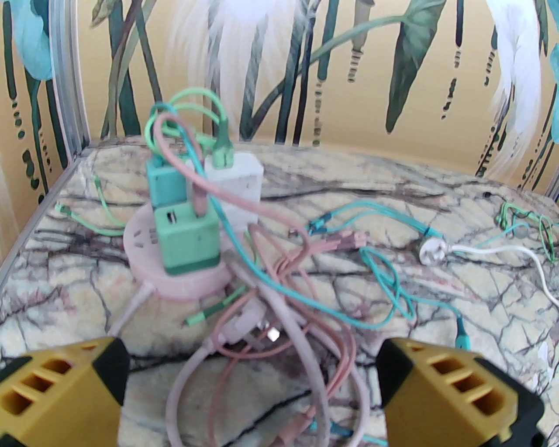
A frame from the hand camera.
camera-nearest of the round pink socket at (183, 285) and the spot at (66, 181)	the round pink socket at (183, 285)
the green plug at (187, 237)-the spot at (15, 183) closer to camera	the green plug at (187, 237)
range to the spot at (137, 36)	33cm
